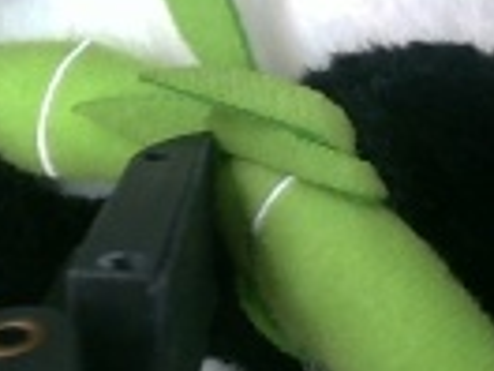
Input: How far do you reckon the spot at pixel <204, 263> is from the spot at pixel <387, 73> in inches? Answer in a sentence.
Output: The distance from the spot at pixel <204, 263> to the spot at pixel <387, 73> is 1.6 in.
Input: please estimate depth for the spot at pixel <204, 263>
Measure in inches. Answer in a sentence.
Output: As far as I can tell, the spot at pixel <204, 263> is 3.5 in from the camera.
Input: Check whether the distance from the camera to the spot at pixel <32, 58> is below 9.3 in. (yes/no)
Output: yes
Input: From the spot at pixel <360, 343>, how far is the spot at pixel <32, 58> in inches? Answer in a sentence.
Output: As the crow flies, the spot at pixel <360, 343> to the spot at pixel <32, 58> is 2.4 in.
Input: At what distance from the camera does the green bamboo stalk near <375, 312> appear in inches? Answer in a sentence.
Output: The camera depth at the green bamboo stalk near <375, 312> is 4.0 in.
